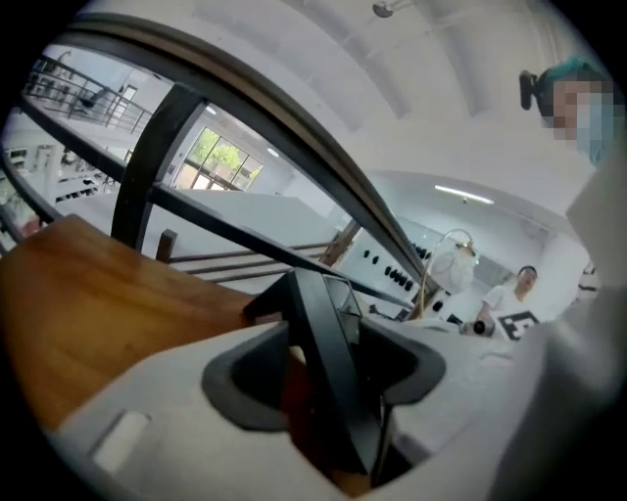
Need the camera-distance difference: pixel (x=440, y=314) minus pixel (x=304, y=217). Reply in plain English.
Along the viewing axis, pixel (x=440, y=314) lies beyond pixel (x=304, y=217) by 0.84 m.

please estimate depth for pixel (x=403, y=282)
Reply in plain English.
Along the camera's viewing axis, pixel (x=403, y=282) is 3.77 m out.

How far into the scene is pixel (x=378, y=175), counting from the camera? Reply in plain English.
Pixel (x=378, y=175) has a depth from the camera of 2.58 m.

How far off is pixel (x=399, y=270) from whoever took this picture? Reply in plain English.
The camera is separated from pixel (x=399, y=270) by 3.89 m.

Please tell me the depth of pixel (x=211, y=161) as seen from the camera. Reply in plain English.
The scene depth at pixel (x=211, y=161) is 4.16 m.

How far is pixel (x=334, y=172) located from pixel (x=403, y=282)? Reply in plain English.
The distance from pixel (x=334, y=172) to pixel (x=403, y=282) is 4.33 m.

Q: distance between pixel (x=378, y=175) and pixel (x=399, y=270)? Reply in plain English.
Measured point to point, pixel (x=378, y=175) and pixel (x=399, y=270) are 2.67 m apart.

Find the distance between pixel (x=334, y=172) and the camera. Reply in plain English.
Judging by eye, pixel (x=334, y=172) is 0.27 m from the camera.

